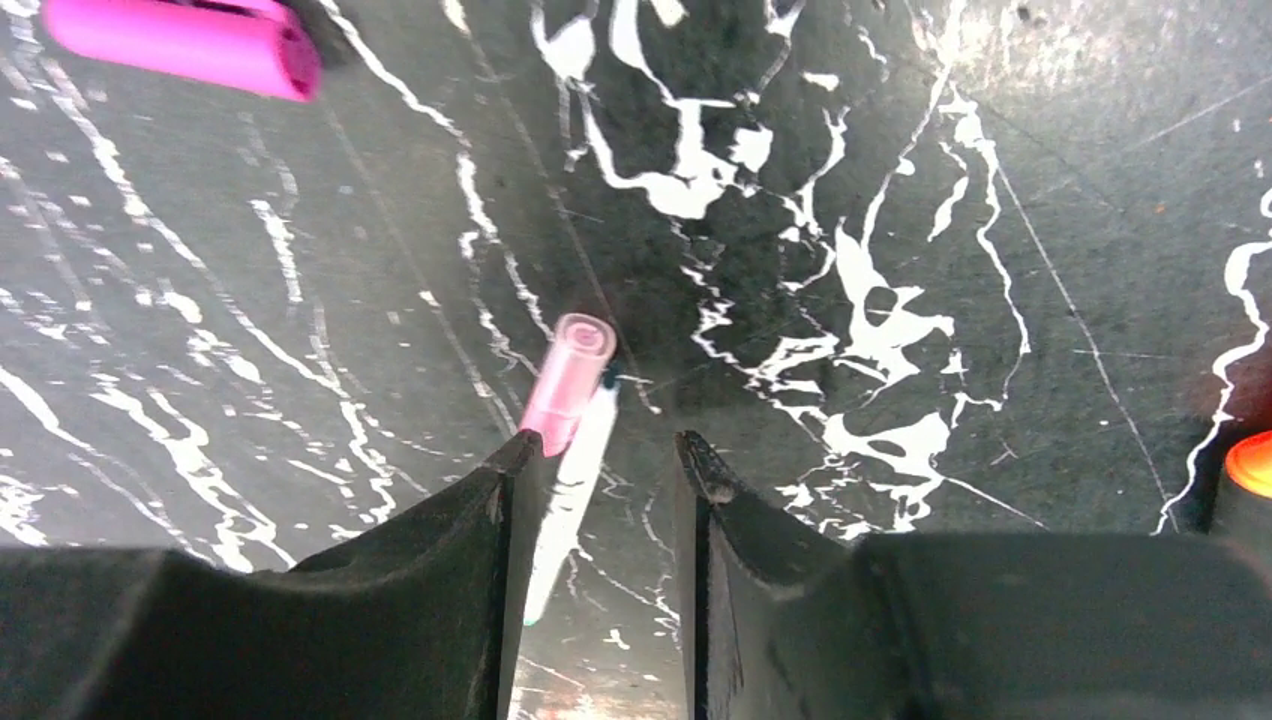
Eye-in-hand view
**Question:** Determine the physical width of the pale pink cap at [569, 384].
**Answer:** around 13 mm

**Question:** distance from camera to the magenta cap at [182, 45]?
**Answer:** around 105 mm

